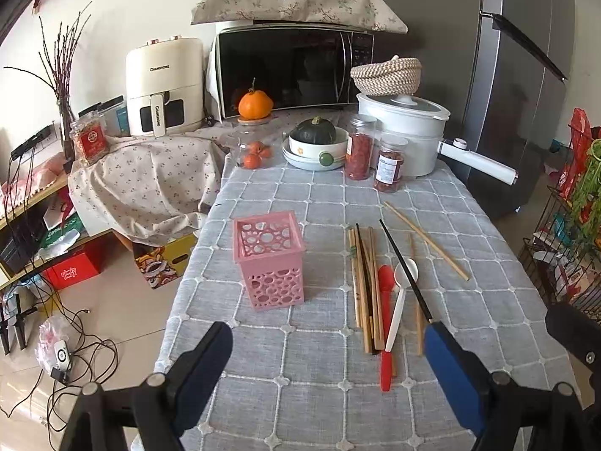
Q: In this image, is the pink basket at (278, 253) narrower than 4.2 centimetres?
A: nope
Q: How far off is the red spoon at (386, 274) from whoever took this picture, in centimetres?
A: ~37 centimetres
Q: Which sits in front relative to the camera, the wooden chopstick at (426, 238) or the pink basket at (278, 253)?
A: the pink basket
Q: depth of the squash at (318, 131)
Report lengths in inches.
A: ~22 inches
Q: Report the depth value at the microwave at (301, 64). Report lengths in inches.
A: ~22 inches
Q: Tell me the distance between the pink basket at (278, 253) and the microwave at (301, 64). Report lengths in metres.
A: ~0.59 metres
